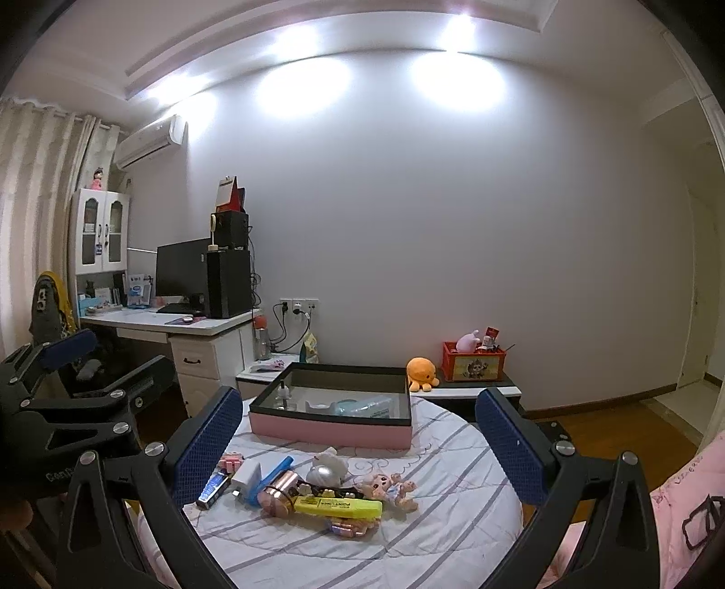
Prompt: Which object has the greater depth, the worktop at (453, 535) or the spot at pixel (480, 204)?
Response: The spot at pixel (480, 204) is further.

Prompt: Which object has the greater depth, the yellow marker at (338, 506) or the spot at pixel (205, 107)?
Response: The spot at pixel (205, 107) is further.

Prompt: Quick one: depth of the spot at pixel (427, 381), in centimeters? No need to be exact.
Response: 129 cm from the camera.

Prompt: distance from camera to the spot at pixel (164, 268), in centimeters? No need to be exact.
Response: 156 cm, roughly.

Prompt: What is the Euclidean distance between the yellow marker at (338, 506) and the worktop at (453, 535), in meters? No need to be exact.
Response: Straight line: 0.14 m.

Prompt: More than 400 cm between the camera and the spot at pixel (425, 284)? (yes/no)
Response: no

